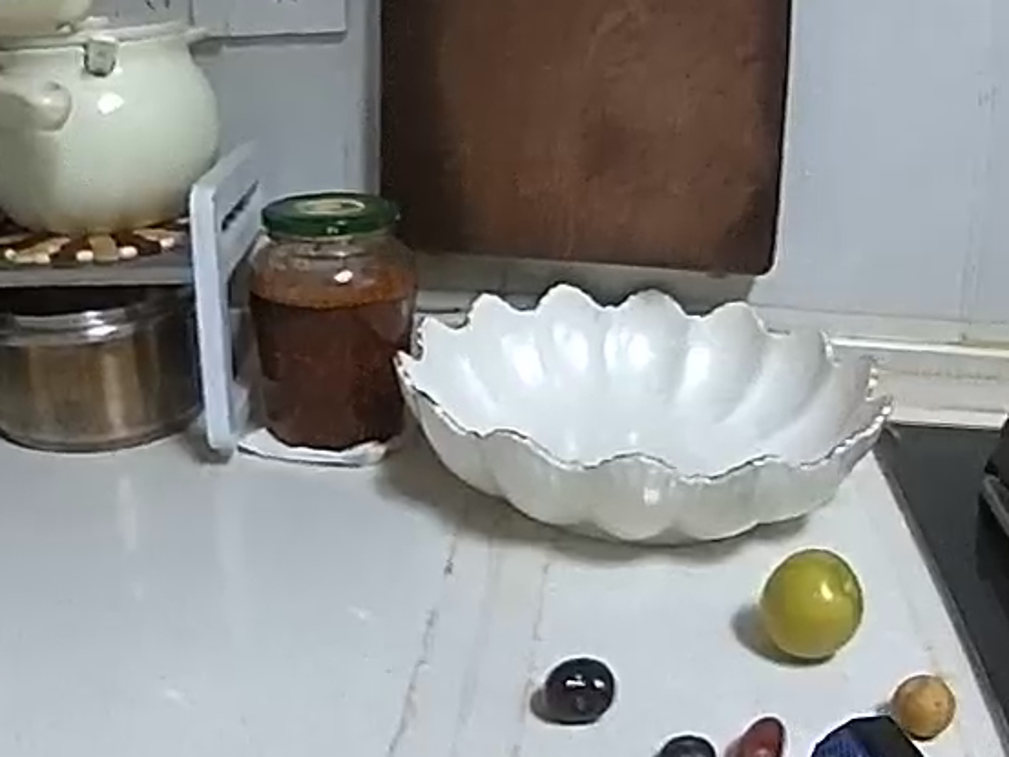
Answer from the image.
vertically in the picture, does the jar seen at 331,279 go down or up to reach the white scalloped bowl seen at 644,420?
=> down
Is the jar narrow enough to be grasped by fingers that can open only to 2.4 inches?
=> no
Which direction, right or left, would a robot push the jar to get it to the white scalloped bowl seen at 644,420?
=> right
